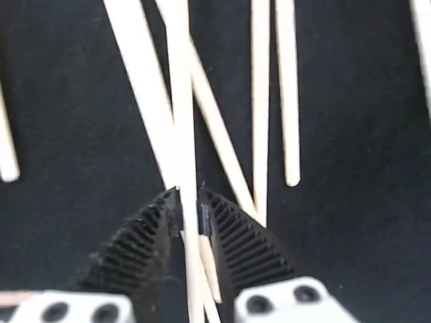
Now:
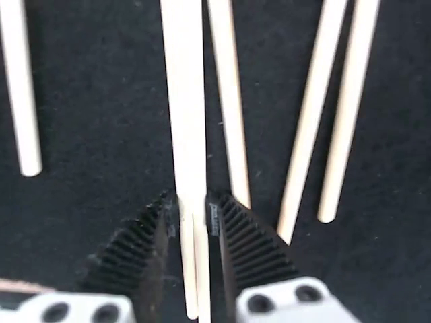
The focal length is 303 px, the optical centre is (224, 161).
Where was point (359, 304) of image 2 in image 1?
[341, 266]
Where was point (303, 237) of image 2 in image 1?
[275, 205]
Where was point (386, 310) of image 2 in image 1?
[368, 269]
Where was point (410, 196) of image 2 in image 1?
[360, 153]
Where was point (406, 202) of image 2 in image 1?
[358, 159]
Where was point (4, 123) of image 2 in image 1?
out of view
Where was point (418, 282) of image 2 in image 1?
[389, 236]
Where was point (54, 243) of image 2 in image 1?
[50, 242]
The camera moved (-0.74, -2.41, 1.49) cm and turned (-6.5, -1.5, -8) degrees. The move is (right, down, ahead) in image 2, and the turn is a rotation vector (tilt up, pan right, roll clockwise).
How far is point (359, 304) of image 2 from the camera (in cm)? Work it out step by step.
In image 1: (341, 266)
Lens distortion: small
With the camera's turn undone = (341, 266) rotated by (6.5, 1.5, 8) degrees = (333, 245)
Disparity in y = 245 − 304 = -59 px
Pixels from centre = 245 − 161 = 84 px
Depth = (focal length × move down − pixels from centre × move ahead) / disparity = (303 × (-2.41) − 84 × 1.49) / (-59) = (-730.23 − 125.16) / (-59) = -855.39 / (-59) = 14.5 cm
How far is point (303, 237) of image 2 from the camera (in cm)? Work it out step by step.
In image 1: (275, 205)
Lens distortion: small
With the camera's turn undone = (275, 205) rotated by (6.5, 1.5, 8) degrees = (278, 178)
Disparity in y = 178 − 237 = -59 px
Pixels from centre = 178 − 161 = 17 px
Depth = (focal length × move down − pixels from centre × move ahead) / disparity = (303 × (-2.41) − 17 × 1.49) / (-59) = (-730.23 − 25.33) / (-59) = -755.56 / (-59) = 12.8 cm
